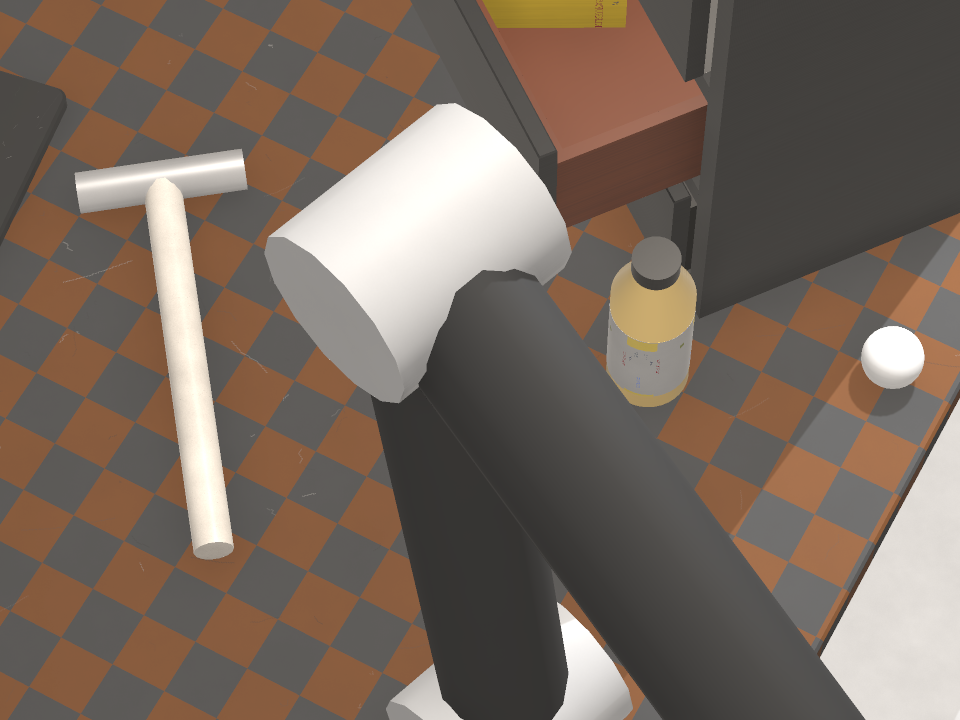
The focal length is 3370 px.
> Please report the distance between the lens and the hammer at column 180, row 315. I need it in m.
2.14
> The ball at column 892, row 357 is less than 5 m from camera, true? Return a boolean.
True
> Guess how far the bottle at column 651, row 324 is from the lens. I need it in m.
2.05
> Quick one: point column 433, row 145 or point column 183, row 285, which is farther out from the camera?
point column 183, row 285
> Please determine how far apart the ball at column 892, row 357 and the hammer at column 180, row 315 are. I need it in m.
0.45
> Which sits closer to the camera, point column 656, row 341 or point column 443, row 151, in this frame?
point column 443, row 151
